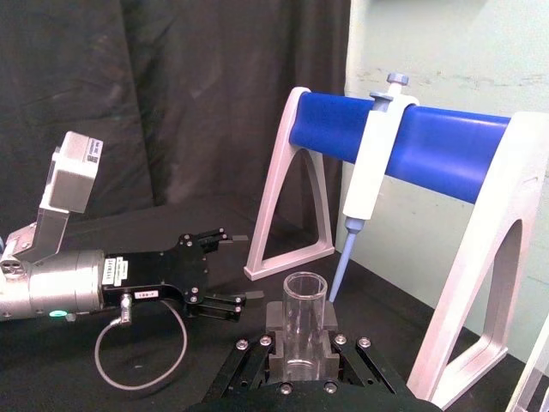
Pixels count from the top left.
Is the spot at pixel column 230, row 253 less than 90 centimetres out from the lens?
yes
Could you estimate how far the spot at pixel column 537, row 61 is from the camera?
about 54.1 centimetres
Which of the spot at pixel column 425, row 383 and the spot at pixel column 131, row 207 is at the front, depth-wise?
the spot at pixel column 425, row 383
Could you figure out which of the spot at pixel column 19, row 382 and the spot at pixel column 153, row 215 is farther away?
the spot at pixel column 153, row 215
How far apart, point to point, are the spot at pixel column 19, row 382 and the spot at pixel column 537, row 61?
about 82.4 centimetres
